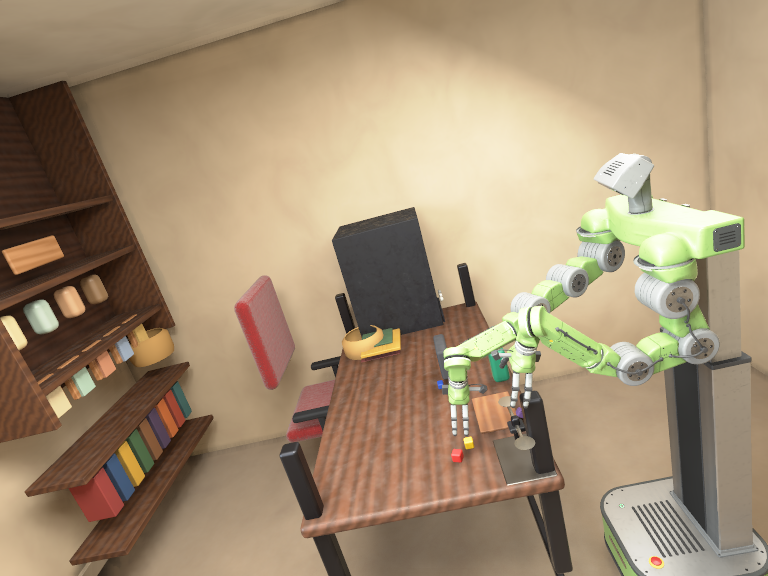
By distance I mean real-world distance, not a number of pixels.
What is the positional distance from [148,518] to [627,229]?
2.579 metres

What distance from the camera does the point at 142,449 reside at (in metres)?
2.463

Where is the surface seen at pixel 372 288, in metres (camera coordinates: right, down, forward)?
(-0.064, 0.003, 2.537)

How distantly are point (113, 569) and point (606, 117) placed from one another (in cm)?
384.8

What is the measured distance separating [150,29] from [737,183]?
3.134m

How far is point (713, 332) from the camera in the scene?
3.881 ft

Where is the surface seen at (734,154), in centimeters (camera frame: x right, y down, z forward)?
(192.0, -73.1, 248.1)

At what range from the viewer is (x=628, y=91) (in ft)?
8.488

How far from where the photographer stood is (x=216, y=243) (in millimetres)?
2924

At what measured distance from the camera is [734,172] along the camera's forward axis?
8.249ft

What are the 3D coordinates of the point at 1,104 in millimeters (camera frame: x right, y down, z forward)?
(-2076, -996, 2458)

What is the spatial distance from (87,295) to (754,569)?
123.92 inches

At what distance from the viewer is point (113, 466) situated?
2238mm

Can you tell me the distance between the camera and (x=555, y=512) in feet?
4.751

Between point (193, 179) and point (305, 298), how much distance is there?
101.3cm

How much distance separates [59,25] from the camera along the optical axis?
179.3 cm

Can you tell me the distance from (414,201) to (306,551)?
204.6 centimetres

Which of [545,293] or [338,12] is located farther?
[338,12]

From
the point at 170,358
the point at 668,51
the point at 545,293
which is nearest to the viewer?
the point at 545,293

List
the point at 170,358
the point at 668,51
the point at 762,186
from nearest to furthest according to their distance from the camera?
the point at 762,186, the point at 668,51, the point at 170,358

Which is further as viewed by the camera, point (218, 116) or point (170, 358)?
point (170, 358)

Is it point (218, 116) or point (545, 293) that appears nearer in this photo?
point (545, 293)

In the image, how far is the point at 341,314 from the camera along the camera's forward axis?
277.6 cm
